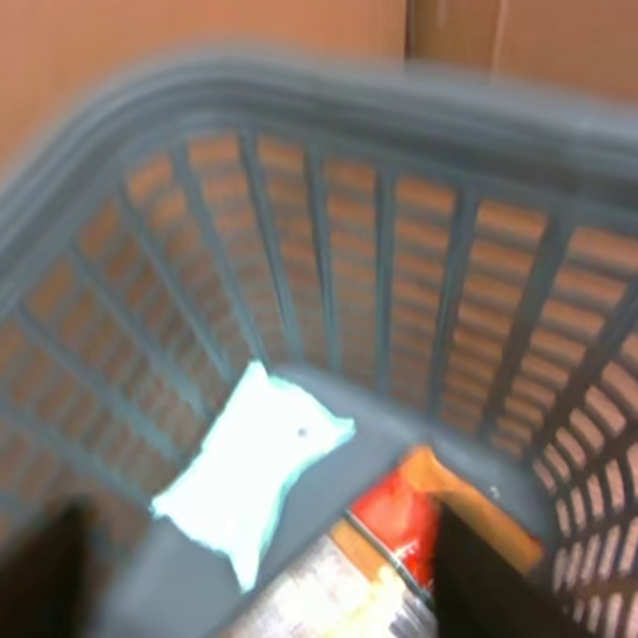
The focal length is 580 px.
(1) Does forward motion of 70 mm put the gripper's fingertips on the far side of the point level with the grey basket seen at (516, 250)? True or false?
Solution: False.
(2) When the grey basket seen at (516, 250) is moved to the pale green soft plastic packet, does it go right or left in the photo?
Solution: Left.
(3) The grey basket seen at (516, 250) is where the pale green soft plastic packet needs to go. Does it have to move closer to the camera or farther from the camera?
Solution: Closer.
